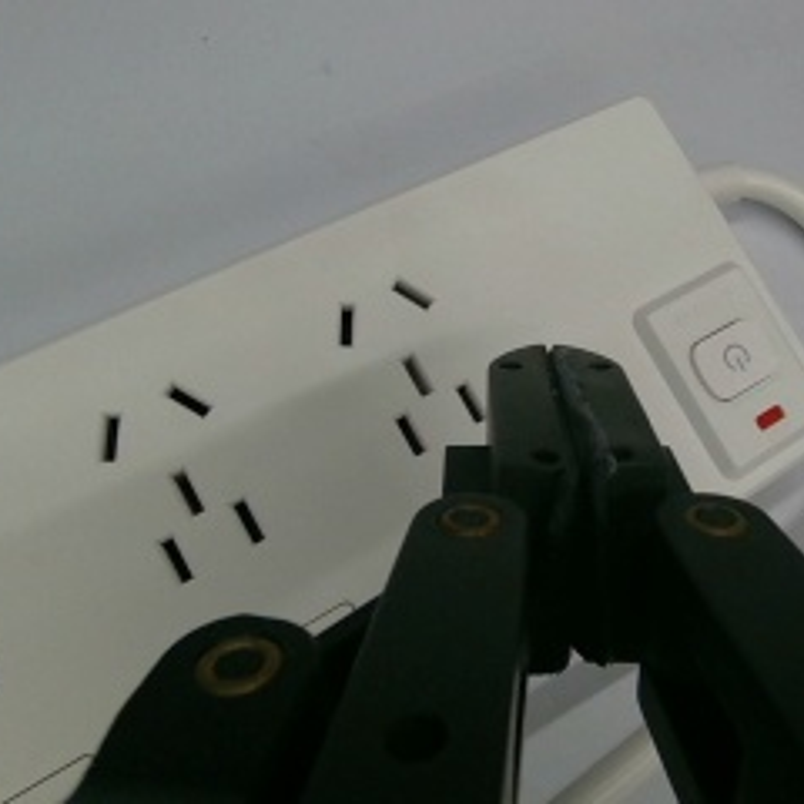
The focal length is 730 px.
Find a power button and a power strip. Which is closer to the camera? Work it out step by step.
Power button: at (731, 356), depth ≈ 14.7 cm
Power strip: at (172, 477), depth ≈ 12.2 cm
Compare the depths: 12.2 < 14.7
Closer to the camera: power strip
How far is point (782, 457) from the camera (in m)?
0.15
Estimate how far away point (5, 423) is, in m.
0.12
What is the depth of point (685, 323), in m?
0.15
